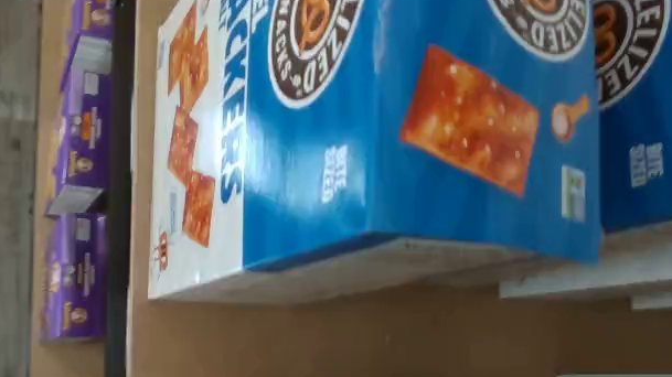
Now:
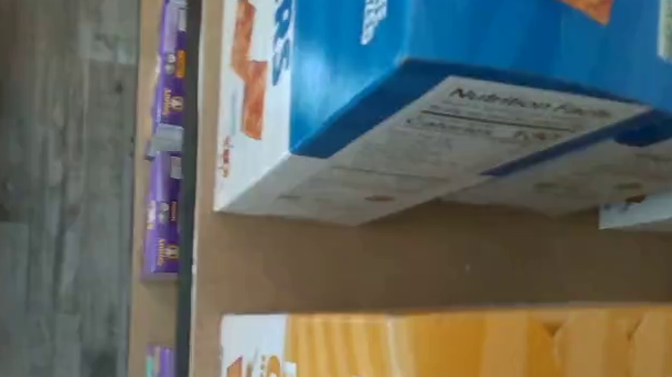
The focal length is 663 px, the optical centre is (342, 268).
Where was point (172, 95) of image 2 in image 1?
[78, 156]
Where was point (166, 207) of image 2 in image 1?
[71, 270]
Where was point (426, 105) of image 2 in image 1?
[377, 250]
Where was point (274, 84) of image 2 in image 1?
[223, 202]
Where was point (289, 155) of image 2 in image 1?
[243, 271]
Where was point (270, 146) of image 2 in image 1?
[220, 256]
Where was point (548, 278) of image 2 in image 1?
[459, 344]
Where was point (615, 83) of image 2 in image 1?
[530, 241]
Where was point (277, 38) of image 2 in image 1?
[226, 161]
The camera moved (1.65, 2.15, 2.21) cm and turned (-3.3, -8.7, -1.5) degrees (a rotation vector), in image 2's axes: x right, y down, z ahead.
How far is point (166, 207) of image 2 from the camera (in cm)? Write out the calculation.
Same point in image 1: (71, 270)
Lens distortion: small
Corrected for the turn = (71, 270) rotated by (3.3, 8.7, 1.5) degrees = (183, 227)
Parallax in y = 227 - 207 = 20 px
Pixels from centre = 227 - 268 = -41 px
Depth = (focal length × move down - pixels from centre × move ahead) / parallax = (663 × 2.15 - (-41) × 2.21) / 20 = (1425.45 - (-90.61)) / 20 = 1516.06 / 20 = 75.8 cm
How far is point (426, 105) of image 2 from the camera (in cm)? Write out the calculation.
Same point in image 1: (377, 250)
Lens distortion: small
Corrected for the turn = (377, 250) rotated by (3.3, 8.7, 1.5) degrees = (481, 213)
Parallax in y = 213 - 105 = 108 px
Pixels from centre = 213 - 268 = -55 px
Depth = (focal length × move down - pixels from centre × move ahead) / parallax = (663 × 2.15 - (-55) × 2.21) / 108 = (1425.45 - (-121.55)) / 108 = 1547 / 108 = 14.3 cm
